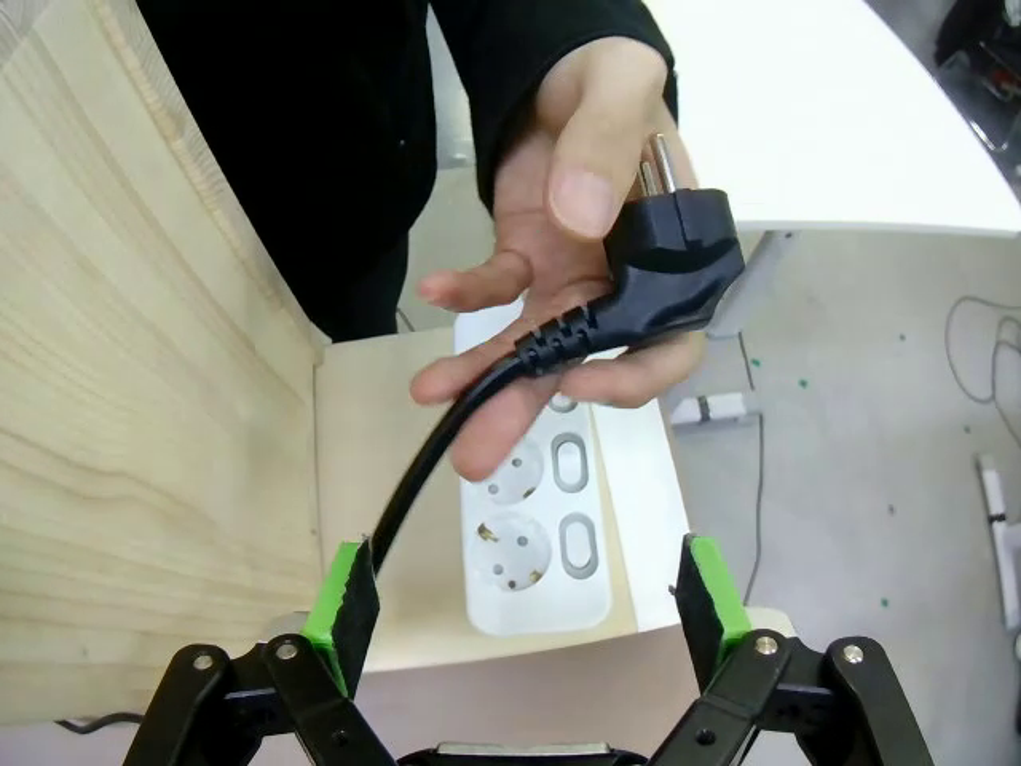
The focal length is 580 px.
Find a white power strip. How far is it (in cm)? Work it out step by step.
Pixel: (533, 543)
Endpoints: (461, 524), (599, 509)
Apparent span = sqrt((599 - 461)^2 + (524 - 509)^2) = 139 px
Real span: about 6.7 cm
Depth = focal length * real span / apparent span = 580 * 6.7 / 139 = 28.0 cm
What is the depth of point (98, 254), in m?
0.126
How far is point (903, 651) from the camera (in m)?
1.113
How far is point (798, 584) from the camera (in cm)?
119.8
